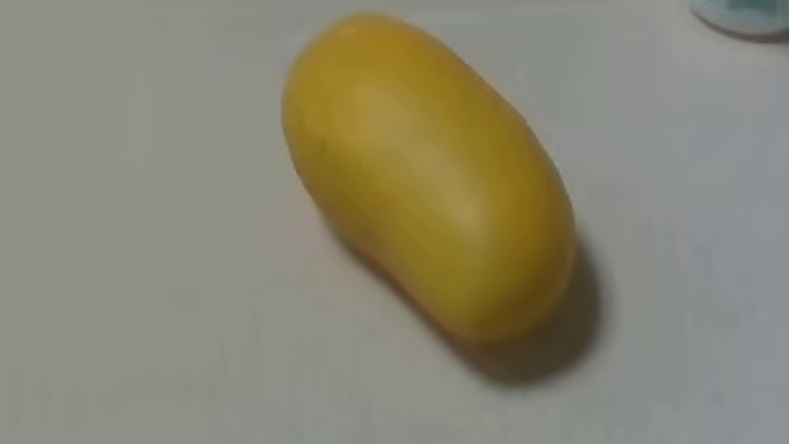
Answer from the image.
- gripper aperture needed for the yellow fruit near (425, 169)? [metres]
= 0.060
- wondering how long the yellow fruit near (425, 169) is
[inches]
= 4.2
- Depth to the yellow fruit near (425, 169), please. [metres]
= 0.414
